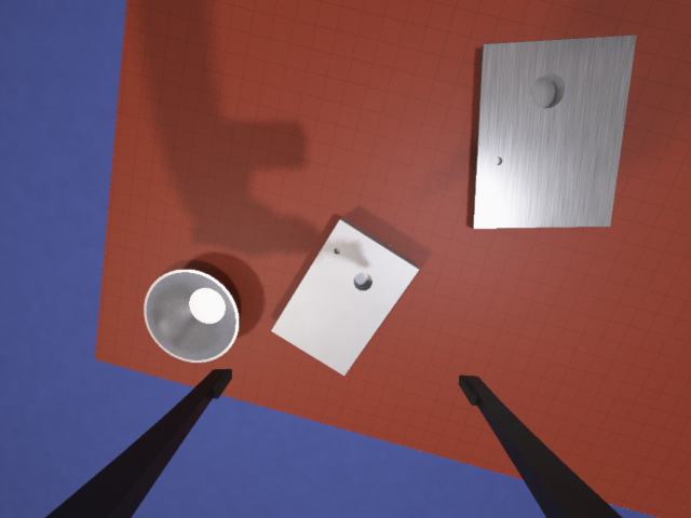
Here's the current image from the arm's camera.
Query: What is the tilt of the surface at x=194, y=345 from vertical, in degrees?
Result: 38
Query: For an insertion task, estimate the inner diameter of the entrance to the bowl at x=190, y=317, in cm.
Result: 8.7
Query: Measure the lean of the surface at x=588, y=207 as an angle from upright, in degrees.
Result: 90
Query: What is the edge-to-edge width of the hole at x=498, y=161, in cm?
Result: 0.7
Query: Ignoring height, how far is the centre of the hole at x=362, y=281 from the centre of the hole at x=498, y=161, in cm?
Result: 15.1
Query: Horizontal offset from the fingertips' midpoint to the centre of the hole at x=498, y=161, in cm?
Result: 14.8
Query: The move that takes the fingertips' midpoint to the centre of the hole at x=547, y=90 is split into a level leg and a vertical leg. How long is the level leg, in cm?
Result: 20.9
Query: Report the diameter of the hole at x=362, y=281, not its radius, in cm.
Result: 1.7
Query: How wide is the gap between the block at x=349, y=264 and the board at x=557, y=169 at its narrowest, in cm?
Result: 5.8
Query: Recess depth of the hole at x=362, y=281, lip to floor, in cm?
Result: 1.7
